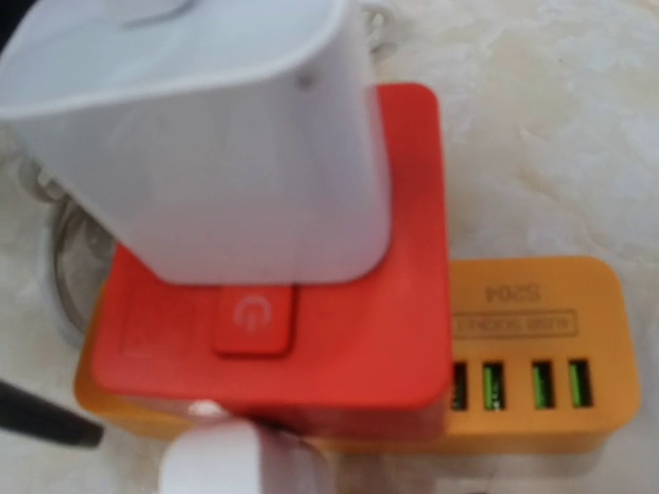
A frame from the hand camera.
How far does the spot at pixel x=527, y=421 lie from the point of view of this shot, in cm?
11.2 cm.

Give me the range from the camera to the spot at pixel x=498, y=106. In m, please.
0.208 m.

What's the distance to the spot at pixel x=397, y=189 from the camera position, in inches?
3.3 in.

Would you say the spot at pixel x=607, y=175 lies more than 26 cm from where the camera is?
No.

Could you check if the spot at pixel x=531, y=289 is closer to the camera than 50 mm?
No.

